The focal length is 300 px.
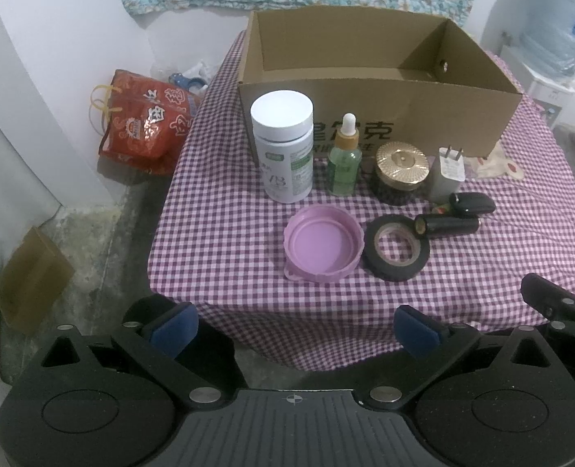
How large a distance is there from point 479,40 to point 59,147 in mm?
1455

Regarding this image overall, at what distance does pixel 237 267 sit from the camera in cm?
28.3

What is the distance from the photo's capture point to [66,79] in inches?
22.48

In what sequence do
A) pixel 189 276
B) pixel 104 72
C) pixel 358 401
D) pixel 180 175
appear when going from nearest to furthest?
1. pixel 358 401
2. pixel 189 276
3. pixel 180 175
4. pixel 104 72

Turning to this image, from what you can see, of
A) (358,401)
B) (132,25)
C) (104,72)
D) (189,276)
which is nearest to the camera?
(358,401)

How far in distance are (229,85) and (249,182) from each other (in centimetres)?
20.0

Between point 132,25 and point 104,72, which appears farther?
point 132,25

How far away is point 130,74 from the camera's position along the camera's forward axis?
747 millimetres

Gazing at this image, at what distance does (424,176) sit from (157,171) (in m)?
0.747

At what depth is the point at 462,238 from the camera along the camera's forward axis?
0.928 ft

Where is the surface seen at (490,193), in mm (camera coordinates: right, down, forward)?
(242, -49, 308)

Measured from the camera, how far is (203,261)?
0.288 meters

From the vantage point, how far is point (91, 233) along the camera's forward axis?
868 mm

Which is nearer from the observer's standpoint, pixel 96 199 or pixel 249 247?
pixel 249 247

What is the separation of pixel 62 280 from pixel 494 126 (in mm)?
1103

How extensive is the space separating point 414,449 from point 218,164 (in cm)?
34.0

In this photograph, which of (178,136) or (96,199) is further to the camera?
(96,199)

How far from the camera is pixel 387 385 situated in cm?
6.5

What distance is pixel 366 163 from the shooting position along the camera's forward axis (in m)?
0.331

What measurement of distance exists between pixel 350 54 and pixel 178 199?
0.331 metres

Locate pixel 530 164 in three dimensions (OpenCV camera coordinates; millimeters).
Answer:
(345, -100, 331)

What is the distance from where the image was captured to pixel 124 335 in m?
0.082

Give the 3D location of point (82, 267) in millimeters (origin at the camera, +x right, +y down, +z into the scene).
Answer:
(-645, 103, 814)
